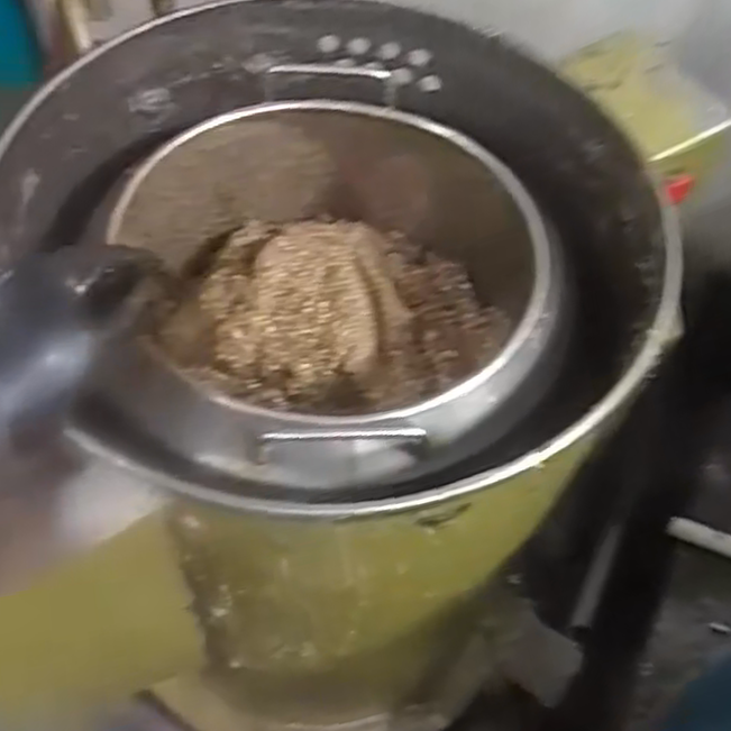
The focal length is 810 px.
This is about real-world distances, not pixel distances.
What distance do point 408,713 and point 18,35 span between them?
143.2 centimetres

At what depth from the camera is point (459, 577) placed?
59.7 centimetres

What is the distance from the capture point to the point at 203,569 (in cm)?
54.4

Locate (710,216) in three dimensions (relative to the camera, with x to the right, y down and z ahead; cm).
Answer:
(50.0, -21.7, 118.2)

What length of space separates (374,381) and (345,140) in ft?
0.81

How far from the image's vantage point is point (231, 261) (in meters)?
0.77

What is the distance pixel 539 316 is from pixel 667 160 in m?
0.19

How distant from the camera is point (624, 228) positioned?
0.65 meters

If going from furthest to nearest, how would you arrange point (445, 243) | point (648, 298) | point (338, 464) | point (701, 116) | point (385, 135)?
point (445, 243) > point (385, 135) > point (701, 116) > point (648, 298) > point (338, 464)

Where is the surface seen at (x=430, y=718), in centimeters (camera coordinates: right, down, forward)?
(7.9, 42.8, 98.8)

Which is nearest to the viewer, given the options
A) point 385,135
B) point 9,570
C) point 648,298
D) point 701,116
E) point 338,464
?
point 9,570

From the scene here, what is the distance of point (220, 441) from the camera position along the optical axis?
1.731 feet

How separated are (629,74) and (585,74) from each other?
1.48 inches

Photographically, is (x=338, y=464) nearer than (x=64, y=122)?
Yes

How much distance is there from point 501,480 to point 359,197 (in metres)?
0.44

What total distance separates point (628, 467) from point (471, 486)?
763 millimetres

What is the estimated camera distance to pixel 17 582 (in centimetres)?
47.2

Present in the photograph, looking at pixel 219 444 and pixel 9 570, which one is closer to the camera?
pixel 9 570

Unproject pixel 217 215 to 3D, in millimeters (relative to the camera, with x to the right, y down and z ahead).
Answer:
(-146, -149, 800)

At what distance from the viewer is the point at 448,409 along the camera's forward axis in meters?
0.55

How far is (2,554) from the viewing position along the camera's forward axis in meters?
0.47

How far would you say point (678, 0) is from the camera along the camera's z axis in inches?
41.27
